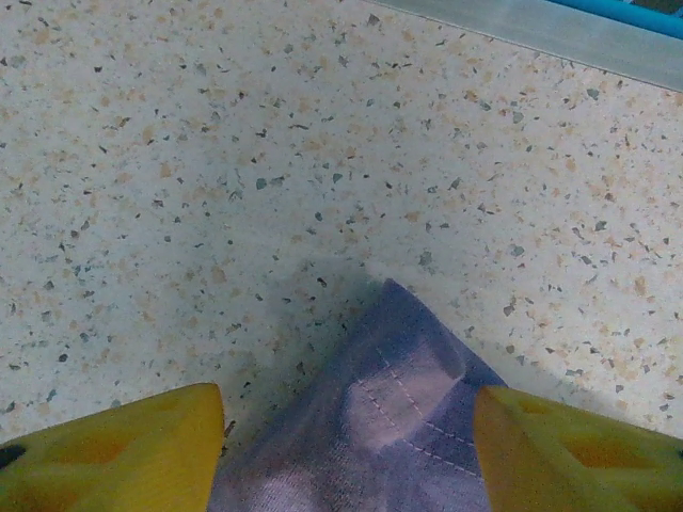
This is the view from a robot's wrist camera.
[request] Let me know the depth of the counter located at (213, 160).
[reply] 12.1 cm
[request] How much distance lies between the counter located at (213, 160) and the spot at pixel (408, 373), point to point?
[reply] 8.0 cm
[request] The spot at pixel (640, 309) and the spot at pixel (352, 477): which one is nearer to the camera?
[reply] the spot at pixel (352, 477)
